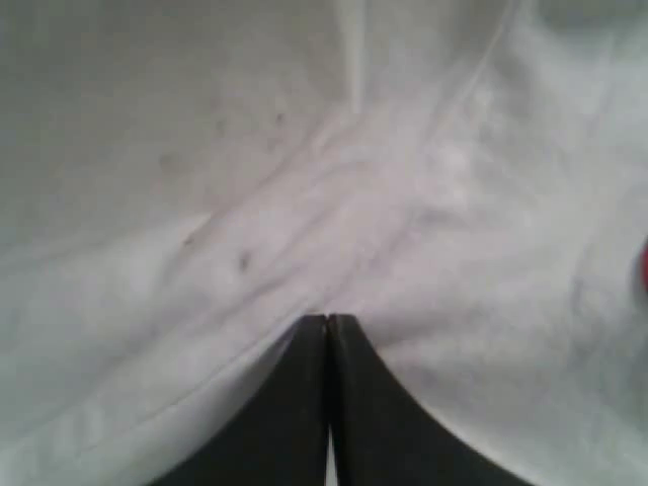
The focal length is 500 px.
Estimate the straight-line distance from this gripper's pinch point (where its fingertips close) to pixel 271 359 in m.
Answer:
0.016

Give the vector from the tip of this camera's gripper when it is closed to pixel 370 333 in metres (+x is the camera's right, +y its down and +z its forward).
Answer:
(0.010, -0.004, 0.004)

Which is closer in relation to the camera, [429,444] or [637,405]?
[429,444]

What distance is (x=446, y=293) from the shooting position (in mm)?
124

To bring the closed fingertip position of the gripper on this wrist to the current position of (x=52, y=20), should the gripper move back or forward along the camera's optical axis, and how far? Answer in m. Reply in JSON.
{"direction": "forward", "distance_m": 0.025}

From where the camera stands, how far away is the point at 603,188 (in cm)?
12.4

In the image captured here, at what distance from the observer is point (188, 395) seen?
4.95 inches

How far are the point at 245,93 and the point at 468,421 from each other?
0.330 ft

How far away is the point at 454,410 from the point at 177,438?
0.068 metres

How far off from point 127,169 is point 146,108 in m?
0.018

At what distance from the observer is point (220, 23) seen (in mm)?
140

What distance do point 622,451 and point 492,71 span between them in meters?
0.096

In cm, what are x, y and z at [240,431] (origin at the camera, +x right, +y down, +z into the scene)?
(-1.2, 3.0, 7.1)

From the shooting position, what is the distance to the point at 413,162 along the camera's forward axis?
0.130 meters

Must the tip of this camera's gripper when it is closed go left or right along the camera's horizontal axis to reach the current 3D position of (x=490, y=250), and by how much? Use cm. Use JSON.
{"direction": "right", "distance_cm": 4.0}

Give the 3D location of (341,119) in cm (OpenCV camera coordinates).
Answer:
(0.5, -2.7, 13.3)

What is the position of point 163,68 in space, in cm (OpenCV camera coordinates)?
(-4.4, -4.2, 14.0)

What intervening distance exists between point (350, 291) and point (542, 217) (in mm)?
51

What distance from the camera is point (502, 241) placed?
0.125 m

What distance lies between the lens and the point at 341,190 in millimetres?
130

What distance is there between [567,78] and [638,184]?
0.104 feet

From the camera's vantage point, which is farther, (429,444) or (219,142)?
(219,142)

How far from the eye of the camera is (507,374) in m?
0.120

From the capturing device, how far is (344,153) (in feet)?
0.432

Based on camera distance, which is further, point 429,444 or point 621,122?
point 621,122
